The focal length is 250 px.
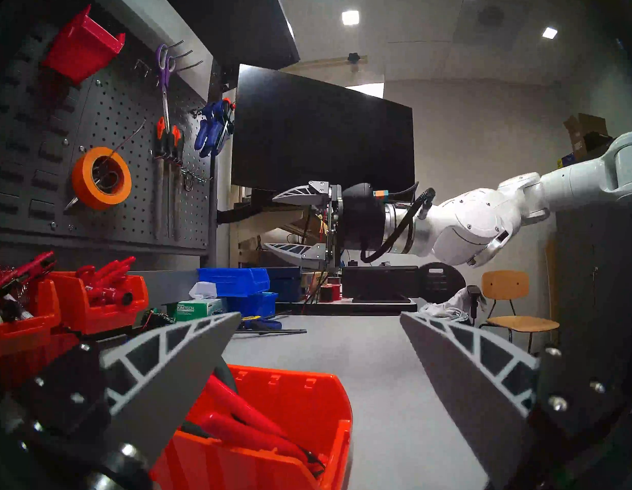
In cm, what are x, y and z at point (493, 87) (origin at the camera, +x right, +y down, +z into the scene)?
(194.1, -173.5, 230.8)

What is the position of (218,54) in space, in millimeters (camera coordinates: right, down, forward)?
(-340, -662, 771)

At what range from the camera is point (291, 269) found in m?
1.01

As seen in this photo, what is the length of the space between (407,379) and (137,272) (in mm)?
549

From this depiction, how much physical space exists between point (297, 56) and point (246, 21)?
0.22 meters

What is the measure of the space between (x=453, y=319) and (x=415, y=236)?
1.51 metres

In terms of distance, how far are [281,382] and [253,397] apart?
0.105ft

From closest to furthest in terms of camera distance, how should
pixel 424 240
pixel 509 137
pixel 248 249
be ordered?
1. pixel 424 240
2. pixel 248 249
3. pixel 509 137

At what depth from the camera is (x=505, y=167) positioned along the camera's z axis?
2255mm

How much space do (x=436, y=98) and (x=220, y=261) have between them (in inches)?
105.69

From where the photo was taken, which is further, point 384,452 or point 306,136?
point 306,136

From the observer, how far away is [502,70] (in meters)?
2.12

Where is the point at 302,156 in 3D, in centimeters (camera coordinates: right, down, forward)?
(-3.7, -25.4, 70.6)

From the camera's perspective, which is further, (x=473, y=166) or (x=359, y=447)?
(x=473, y=166)

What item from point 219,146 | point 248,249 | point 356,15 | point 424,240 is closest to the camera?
point 424,240

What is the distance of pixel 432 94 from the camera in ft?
7.91

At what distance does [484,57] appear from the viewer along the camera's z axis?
198.2 centimetres

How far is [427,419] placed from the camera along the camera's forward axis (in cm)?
23.4

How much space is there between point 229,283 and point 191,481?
23.14 inches

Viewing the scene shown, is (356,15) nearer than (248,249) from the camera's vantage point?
No

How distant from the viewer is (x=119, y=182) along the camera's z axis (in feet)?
1.46

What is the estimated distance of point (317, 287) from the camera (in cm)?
100.6

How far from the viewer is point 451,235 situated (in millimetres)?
343
